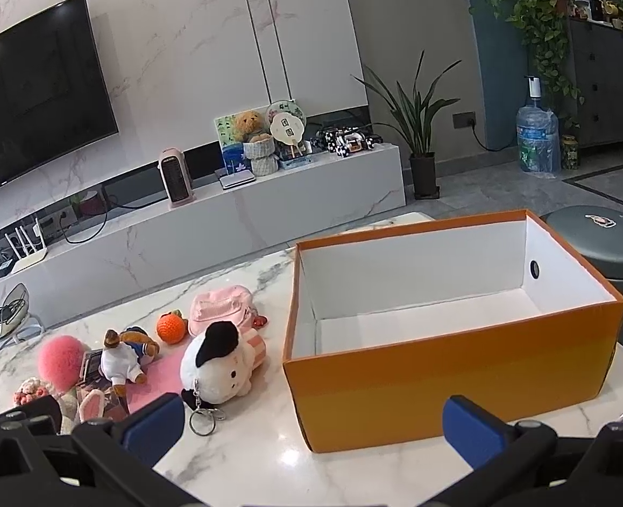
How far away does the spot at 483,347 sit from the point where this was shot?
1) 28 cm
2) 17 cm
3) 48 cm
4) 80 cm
1)
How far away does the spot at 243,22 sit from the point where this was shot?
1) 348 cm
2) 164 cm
2)
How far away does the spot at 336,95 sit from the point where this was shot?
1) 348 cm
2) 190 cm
2)
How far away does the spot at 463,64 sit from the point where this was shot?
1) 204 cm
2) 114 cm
1)
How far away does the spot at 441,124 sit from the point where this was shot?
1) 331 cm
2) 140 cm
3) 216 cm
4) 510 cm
3)
